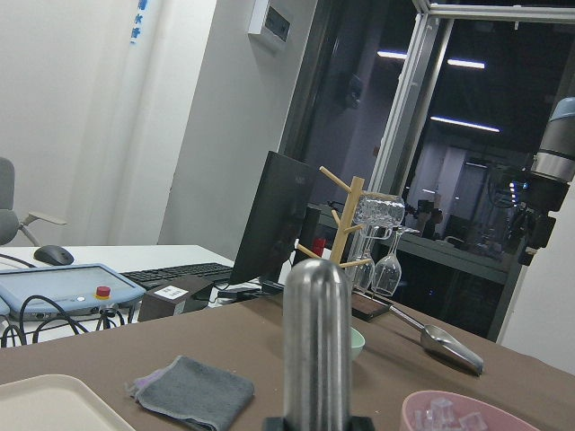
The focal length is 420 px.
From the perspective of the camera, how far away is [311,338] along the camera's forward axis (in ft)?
0.421

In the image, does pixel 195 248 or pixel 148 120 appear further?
pixel 148 120

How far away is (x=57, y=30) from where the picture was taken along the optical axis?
6.923ft

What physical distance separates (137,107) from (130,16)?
19.49 inches

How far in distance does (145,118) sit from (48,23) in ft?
2.104

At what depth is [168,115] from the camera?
7.634ft

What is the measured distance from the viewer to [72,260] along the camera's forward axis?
1132mm

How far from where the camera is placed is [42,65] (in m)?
2.097

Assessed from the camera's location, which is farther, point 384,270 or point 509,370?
point 384,270

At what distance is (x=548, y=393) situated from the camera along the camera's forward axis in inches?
35.19

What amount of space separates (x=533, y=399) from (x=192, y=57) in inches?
84.36

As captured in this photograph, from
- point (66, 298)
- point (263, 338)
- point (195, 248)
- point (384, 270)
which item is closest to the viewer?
point (263, 338)

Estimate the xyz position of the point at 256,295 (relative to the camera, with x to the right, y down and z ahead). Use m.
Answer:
(-0.087, 0.216, 1.158)

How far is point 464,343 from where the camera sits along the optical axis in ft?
3.598

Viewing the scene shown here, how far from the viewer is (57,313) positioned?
2.664ft

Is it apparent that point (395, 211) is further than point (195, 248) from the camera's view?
No

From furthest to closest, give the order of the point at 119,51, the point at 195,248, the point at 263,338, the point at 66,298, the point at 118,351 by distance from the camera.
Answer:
the point at 119,51
the point at 195,248
the point at 66,298
the point at 263,338
the point at 118,351

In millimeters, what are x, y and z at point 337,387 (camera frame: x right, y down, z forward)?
(15, 52, 127)

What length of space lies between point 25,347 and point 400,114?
130.6 centimetres

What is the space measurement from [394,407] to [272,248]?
55.6 centimetres

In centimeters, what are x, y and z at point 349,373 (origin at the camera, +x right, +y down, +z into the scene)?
(2.0, 5.0, 13.4)

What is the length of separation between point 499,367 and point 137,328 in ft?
2.685

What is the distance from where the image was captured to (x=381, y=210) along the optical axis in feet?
3.084
